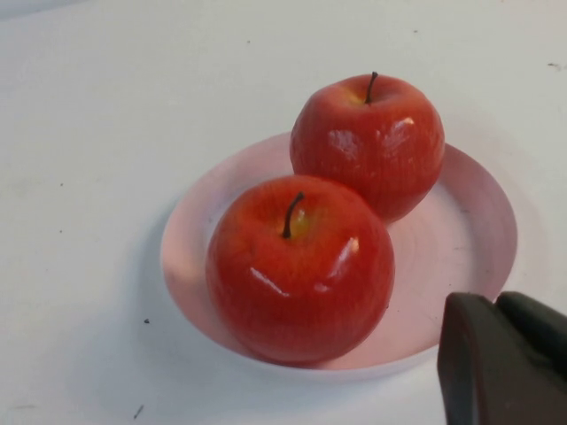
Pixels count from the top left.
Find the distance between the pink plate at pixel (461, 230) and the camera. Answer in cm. 29.6 cm
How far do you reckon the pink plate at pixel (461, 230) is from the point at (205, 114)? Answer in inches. 8.9 in
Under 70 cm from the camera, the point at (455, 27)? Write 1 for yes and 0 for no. 1
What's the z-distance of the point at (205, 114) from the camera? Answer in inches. 16.8 in
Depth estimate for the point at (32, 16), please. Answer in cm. 64.5 cm
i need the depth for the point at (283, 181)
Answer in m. 0.238 m
